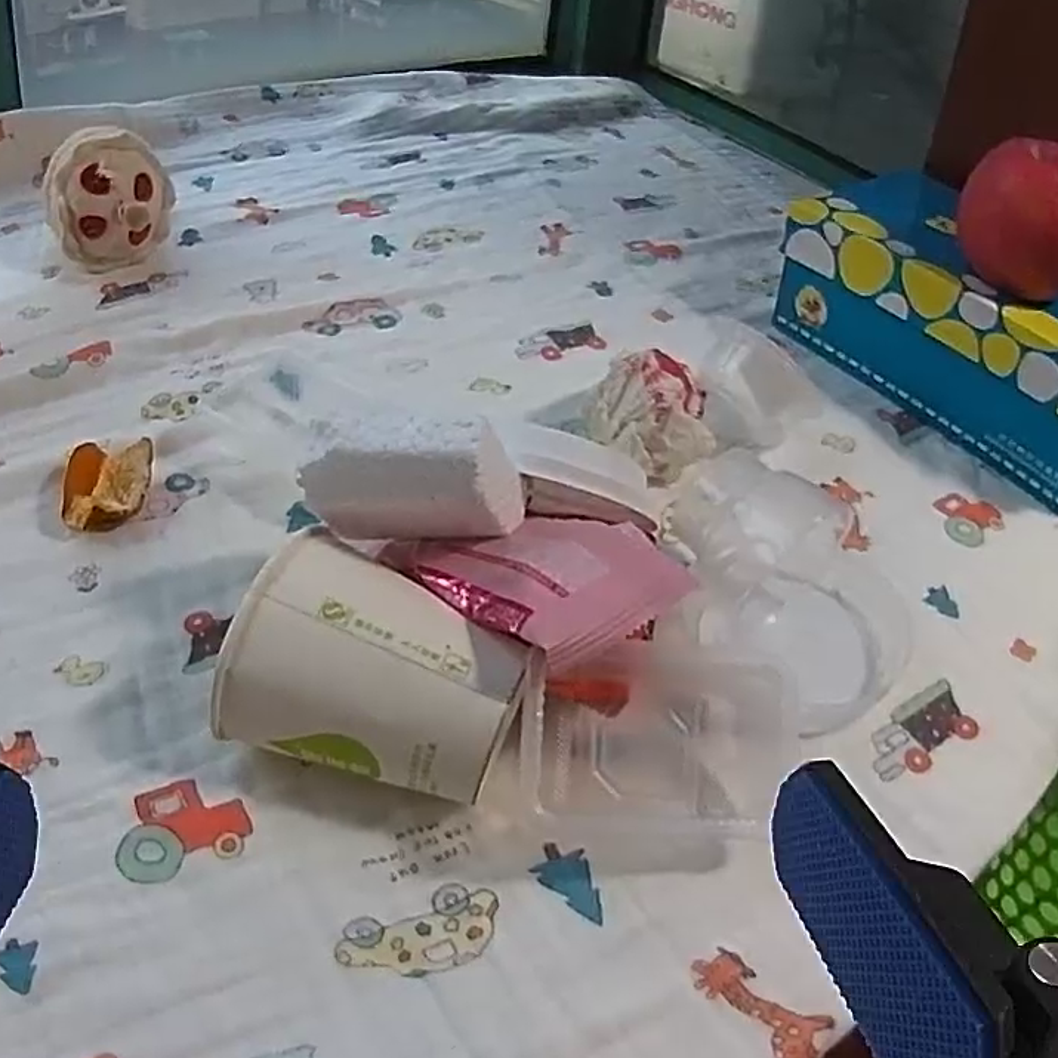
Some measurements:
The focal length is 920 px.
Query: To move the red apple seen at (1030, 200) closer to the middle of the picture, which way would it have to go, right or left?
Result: left
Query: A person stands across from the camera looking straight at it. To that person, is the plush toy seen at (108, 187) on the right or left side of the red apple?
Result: right
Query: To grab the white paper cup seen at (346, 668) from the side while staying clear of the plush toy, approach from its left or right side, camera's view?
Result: right
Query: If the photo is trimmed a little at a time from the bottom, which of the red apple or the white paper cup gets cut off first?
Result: the white paper cup
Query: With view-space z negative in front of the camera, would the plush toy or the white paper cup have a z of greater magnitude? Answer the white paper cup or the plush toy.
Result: the plush toy
